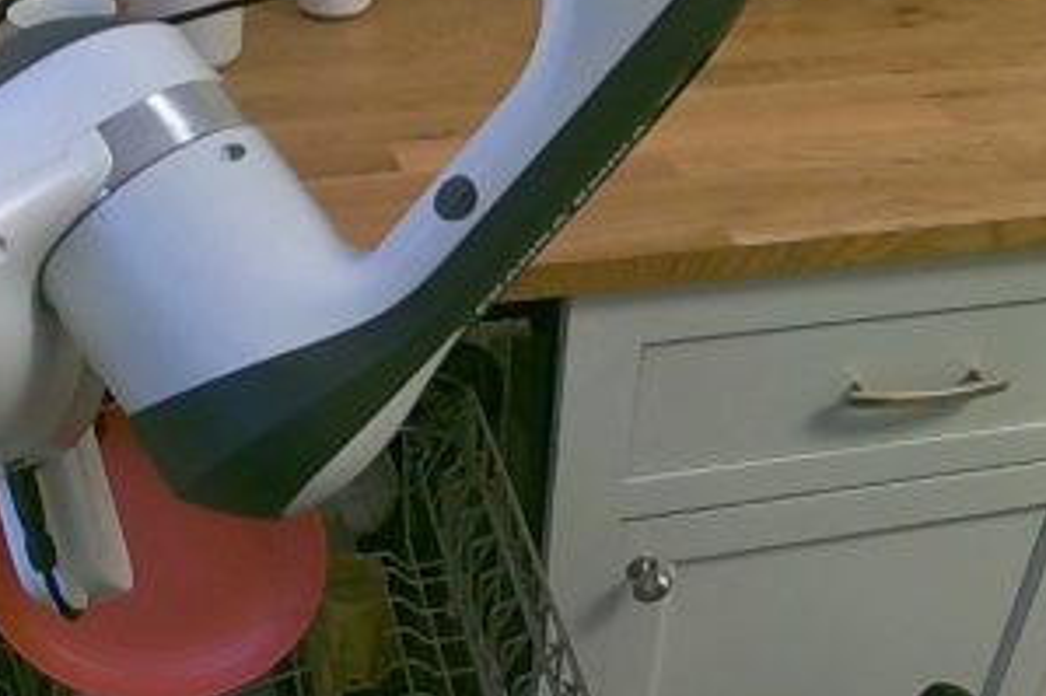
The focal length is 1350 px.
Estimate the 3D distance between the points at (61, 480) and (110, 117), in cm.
18.7
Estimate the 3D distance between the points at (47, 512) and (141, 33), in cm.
21.1
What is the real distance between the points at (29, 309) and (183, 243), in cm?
6.1
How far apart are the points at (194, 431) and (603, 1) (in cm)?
18.0
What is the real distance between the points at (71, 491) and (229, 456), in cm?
16.8
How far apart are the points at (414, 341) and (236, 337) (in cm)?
5.6
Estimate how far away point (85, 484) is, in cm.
60.2
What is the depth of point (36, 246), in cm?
42.5
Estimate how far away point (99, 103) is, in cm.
43.0
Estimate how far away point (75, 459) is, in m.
0.600
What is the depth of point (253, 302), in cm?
42.7
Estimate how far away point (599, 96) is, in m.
0.398
